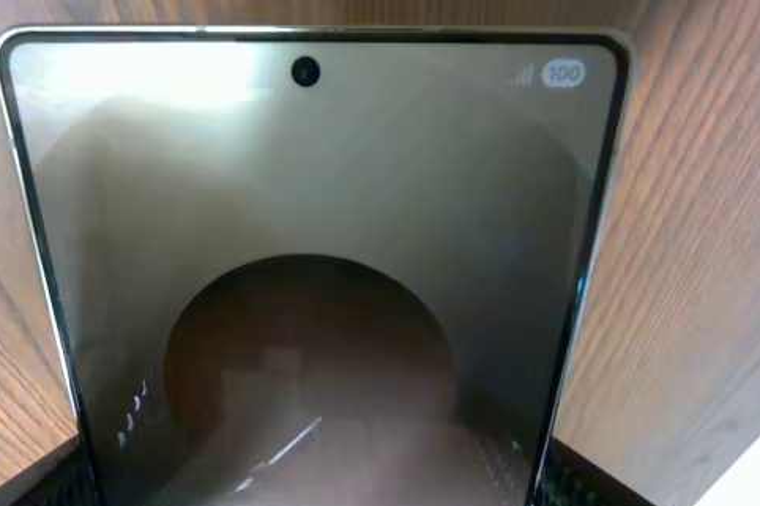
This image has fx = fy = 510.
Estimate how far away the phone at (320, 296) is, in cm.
7.5
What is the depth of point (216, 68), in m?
0.065
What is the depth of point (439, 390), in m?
0.084
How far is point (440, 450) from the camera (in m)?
0.087
